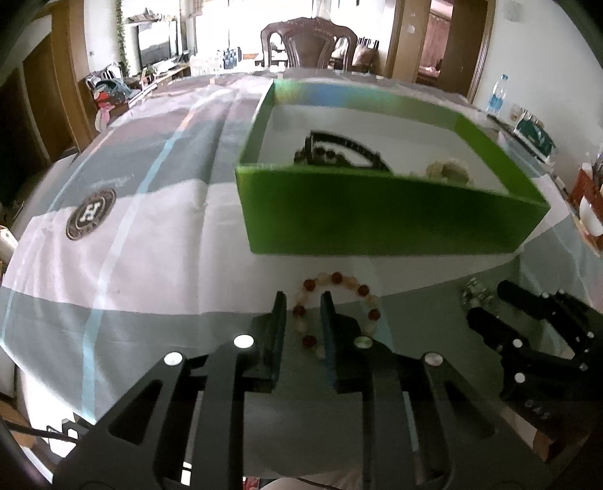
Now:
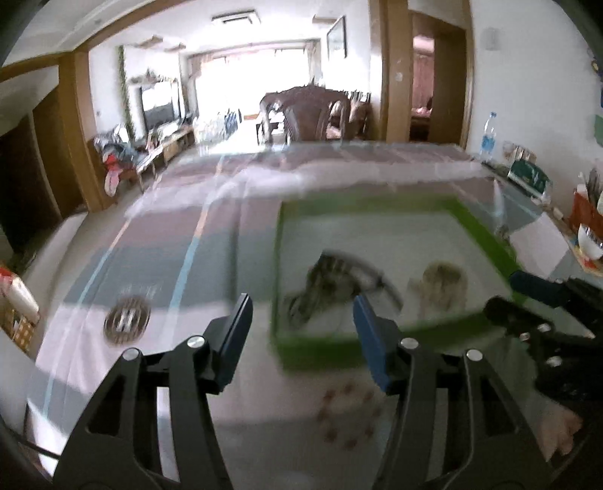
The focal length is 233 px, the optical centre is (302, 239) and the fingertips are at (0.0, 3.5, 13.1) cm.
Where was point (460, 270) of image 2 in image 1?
[466, 173]
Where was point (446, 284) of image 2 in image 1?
[451, 181]
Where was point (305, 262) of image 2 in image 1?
[293, 148]
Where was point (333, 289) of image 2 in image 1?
[322, 164]
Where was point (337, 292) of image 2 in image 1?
[328, 165]
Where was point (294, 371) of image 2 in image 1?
[264, 253]
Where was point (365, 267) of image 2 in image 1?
[359, 148]
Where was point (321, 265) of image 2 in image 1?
[310, 147]
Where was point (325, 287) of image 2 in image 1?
[312, 163]
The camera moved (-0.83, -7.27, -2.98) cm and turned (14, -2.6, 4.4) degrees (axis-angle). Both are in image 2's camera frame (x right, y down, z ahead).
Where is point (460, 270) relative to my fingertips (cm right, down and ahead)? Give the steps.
In image 1: (466, 173)
Lens distortion: too large to triangulate
Depth by eye ≈ 23.0 cm
Right of the camera ≈ 19.0 cm
Down from the camera ≈ 3.8 cm
Offset = (right, down, depth) − fingertips = (19.0, 3.8, 23.0) − (0.0, 3.5, 13.1) = (19.0, 0.3, 9.9) cm
Would the fingertips close on that exact spot? no
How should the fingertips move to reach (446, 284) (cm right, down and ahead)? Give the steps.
In image 1: (451, 181)
Lens distortion: too large to triangulate
Depth by eye ≈ 23.2 cm
Right of the camera ≈ 17.0 cm
Down from the camera ≈ 5.4 cm
Offset = (right, down, depth) − fingertips = (17.0, 5.4, 23.2) − (0.0, 3.5, 13.1) = (17.0, 1.9, 10.1) cm
Would the fingertips close on that exact spot? no
